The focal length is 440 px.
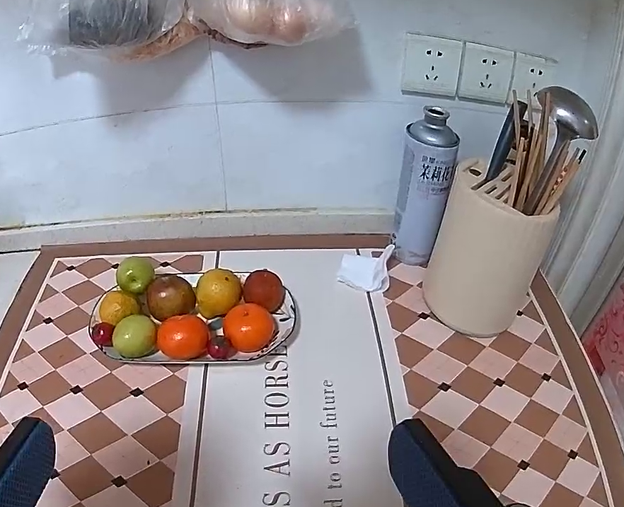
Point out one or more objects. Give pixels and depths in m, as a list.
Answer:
- wall [293,160]: 0.662 m
- mat [259,457]: 0.434 m
- cream holder [492,259]: 0.509 m
- crumpled white tissue [364,271]: 0.661 m
- silver spray can [424,189]: 0.612 m

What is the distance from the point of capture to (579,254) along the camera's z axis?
0.65m

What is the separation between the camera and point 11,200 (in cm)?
62.6

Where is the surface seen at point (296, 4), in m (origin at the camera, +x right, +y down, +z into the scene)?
(-0.003, -0.271, 0.421)

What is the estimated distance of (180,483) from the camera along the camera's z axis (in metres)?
0.40

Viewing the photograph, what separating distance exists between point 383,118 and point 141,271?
1.359 feet

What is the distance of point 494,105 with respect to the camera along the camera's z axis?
0.62 meters

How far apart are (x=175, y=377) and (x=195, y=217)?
28.7 centimetres

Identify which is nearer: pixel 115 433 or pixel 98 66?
pixel 115 433

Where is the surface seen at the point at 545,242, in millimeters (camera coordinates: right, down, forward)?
(299, -21, 499)

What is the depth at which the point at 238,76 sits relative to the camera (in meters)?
0.56

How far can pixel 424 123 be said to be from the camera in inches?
23.15

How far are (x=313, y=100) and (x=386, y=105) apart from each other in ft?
0.36

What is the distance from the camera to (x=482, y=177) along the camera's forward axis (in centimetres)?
53.2

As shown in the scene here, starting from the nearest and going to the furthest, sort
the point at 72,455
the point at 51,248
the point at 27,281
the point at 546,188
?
the point at 72,455, the point at 546,188, the point at 27,281, the point at 51,248

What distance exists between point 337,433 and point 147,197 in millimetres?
468

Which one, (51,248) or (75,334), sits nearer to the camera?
(75,334)

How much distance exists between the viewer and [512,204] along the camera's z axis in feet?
1.58
